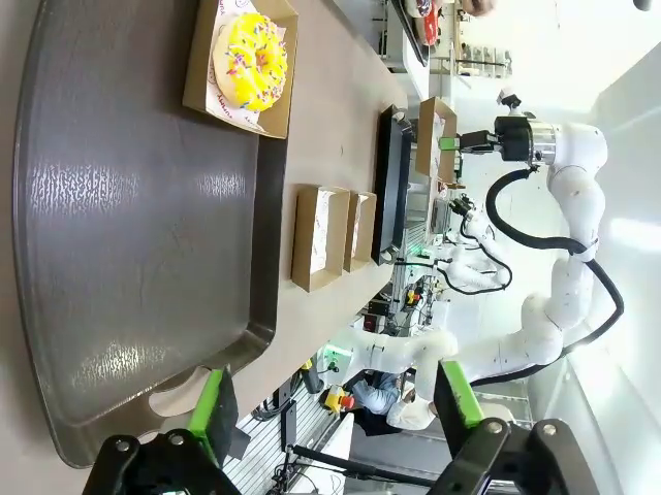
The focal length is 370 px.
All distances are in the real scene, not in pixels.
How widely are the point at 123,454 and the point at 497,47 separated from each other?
17.021 ft

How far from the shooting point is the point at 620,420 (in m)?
2.04

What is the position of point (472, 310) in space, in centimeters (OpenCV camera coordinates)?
(111.9, 45.7, 276.7)

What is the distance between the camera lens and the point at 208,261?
33.4 centimetres

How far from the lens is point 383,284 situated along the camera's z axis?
109.4 cm

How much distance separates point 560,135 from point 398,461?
3703 millimetres

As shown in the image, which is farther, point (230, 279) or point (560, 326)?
point (560, 326)

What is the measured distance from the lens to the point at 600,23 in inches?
113.40

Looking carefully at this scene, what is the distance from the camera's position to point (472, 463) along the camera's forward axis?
0.252 feet

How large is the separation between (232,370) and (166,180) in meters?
0.20

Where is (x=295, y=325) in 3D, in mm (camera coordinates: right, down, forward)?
(-50, 108, 547)

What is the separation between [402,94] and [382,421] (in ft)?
10.71

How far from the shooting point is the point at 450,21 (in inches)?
148.02

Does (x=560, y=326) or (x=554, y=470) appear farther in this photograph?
(x=560, y=326)

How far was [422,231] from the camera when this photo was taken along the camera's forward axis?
2.67 m

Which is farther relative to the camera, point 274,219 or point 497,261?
point 497,261

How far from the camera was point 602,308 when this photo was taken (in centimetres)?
281.3

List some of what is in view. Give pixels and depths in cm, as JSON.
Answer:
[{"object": "brown tray", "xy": [135, 237], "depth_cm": 25.0}]
